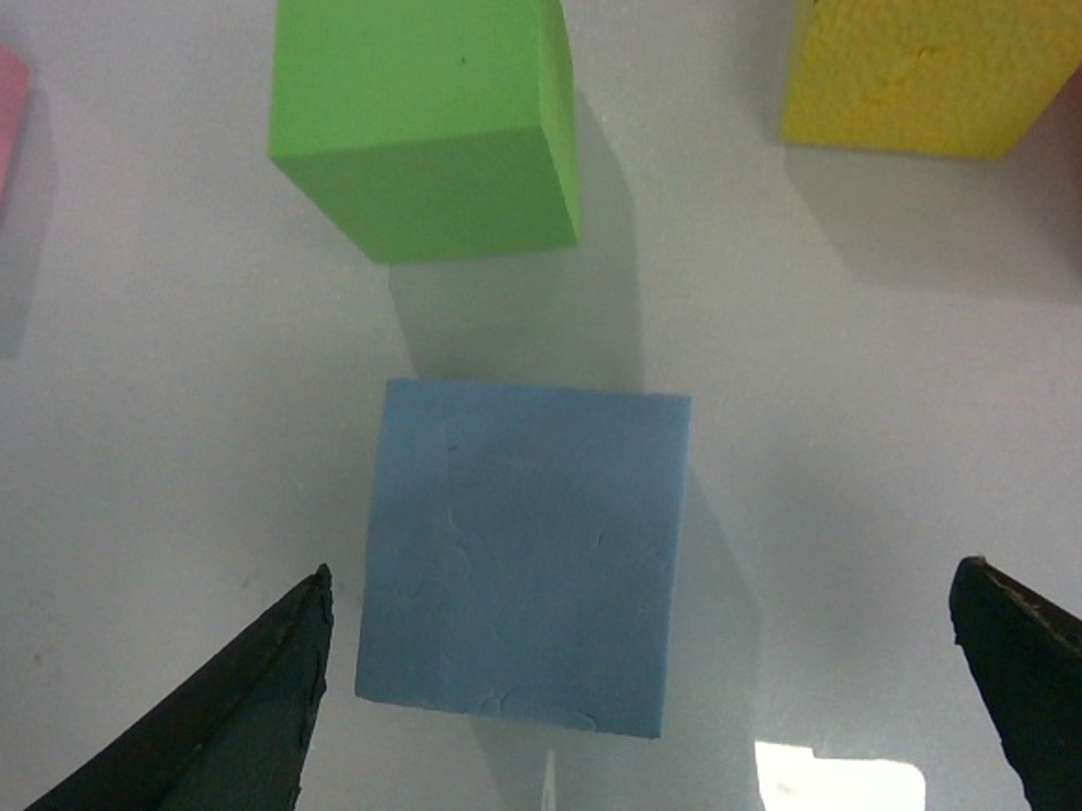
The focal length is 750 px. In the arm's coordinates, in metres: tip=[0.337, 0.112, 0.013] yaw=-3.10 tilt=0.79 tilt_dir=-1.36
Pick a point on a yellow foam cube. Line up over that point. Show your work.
Yellow foam cube: pixel (941, 45)
Where the gripper would land: (622, 589)
Offset right in the picture ~ 0.071 m
Offset up in the picture ~ 0.118 m
Picture right, in the arm's axes = (cos(yaw), sin(yaw)) = (cos(-3.10), sin(-3.10)) = (-0.999, -0.042)
Picture up, in the arm's axes = (-sin(yaw), cos(yaw)) = (0.042, -0.999)
Move = offset right * picture right + offset up * picture up = 0.071 * (-0.999, -0.042) + 0.118 * (0.042, -0.999) = (-0.066, -0.121) m
Goal = tip + move = (0.337, 0.112) + (-0.066, -0.121) = (0.271, -0.009) m
Length of the move = sqrt((-0.066)**2 + (-0.121)**2) = 0.138 m
Lined up before moving (within 0.02 m)? 0.138 >= 0.02, so no
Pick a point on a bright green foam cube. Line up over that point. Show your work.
Bright green foam cube: pixel (428, 101)
Where the gripper would land: (622, 589)
Offset right in the picture ~ -0.040 m
Offset up in the picture ~ 0.101 m
Picture right, in the arm's axes = (cos(yaw), sin(yaw)) = (cos(-3.10), sin(-3.10)) = (-0.999, -0.042)
Picture up, in the arm's axes = (-sin(yaw), cos(yaw)) = (0.042, -0.999)
Move = offset right * picture right + offset up * picture up = -0.040 * (-0.999, -0.042) + 0.101 * (0.042, -0.999) = (0.044, -0.099) m
Goal = tip + move = (0.337, 0.112) + (0.044, -0.099) = (0.381, 0.013) m
Length of the move = sqrt(0.044**2 + (-0.099)**2) = 0.108 m
Lined up before moving (within 0.02 m)? 0.108 >= 0.02, so no
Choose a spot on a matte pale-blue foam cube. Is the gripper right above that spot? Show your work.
Matte pale-blue foam cube: pixel (521, 549)
Where the gripper would land: (622, 589)
Offset right in the picture ~ -0.018 m
Offset up in the picture ~ 0.008 m
Picture right, in the arm's axes = (cos(yaw), sin(yaw)) = (cos(-3.10), sin(-3.10)) = (-0.999, -0.042)
Picture up, in the arm's axes = (-sin(yaw), cos(yaw)) = (0.042, -0.999)
Move = offset right * picture right + offset up * picture up = -0.018 * (-0.999, -0.042) + 0.008 * (0.042, -0.999) = (0.018, -0.007) m
Goal = tip + move = (0.337, 0.112) + (0.018, -0.007) = (0.355, 0.105) m
Length of the move = sqrt(0.018**2 + (-0.007)**2) = 0.019 m
Lined up (within 0.02 m)? 0.019 < 0.02, so yes
